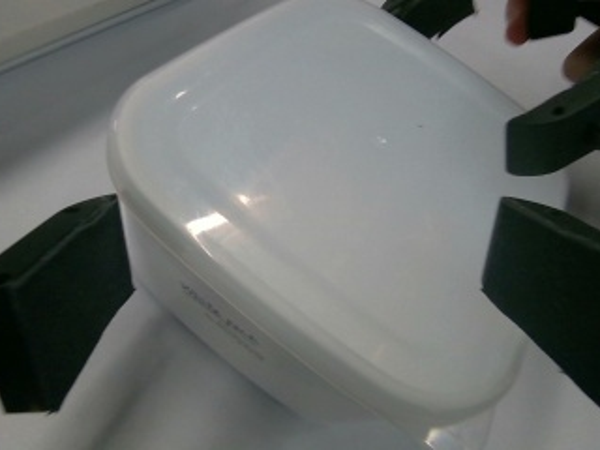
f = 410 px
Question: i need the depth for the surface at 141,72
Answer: about 190 mm

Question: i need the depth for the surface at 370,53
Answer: about 143 mm

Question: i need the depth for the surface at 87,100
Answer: about 172 mm

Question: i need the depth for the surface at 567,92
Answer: about 113 mm

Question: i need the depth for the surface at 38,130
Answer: about 156 mm

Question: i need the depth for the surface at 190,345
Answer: about 134 mm

